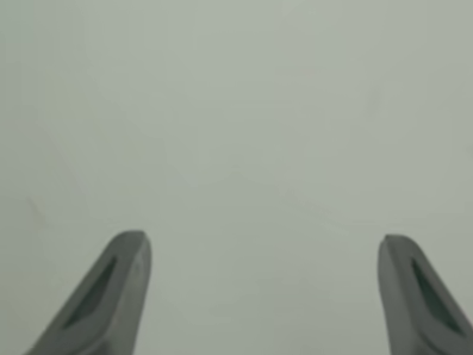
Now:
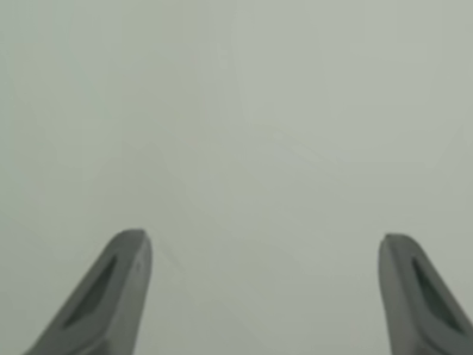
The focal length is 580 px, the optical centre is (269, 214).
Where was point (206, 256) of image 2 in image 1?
[74, 212]
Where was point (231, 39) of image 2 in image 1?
out of view
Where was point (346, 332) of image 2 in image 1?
[229, 277]
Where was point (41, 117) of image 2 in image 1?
out of view
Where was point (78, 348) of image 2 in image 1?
on the gripper
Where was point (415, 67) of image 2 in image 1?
out of view
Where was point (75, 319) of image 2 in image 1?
on the gripper
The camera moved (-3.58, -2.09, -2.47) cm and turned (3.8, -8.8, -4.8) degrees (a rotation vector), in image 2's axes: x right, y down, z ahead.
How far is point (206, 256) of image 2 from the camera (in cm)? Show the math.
Same point in image 1: (74, 212)
Lens distortion: small
Without the rotation = (74, 212) rotated by (-3.8, 8.8, 4.8) degrees = (168, 238)
Shift in x = 168 - 206 = -38 px
Pixels from centre = 168 - 269 = -101 px
Depth = (focal length · move right - pixels from centre · move ahead) / shift = (580 · (-3.58) - (-101) · (-2.47)) / (-38) = (-2076.4 - 249.47) / (-38) = -2325.87 / (-38) = 61.2 cm
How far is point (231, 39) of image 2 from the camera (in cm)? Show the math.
Same point in image 1: out of view, so can't triangulate
Depth by eye ≈ 53.2 cm
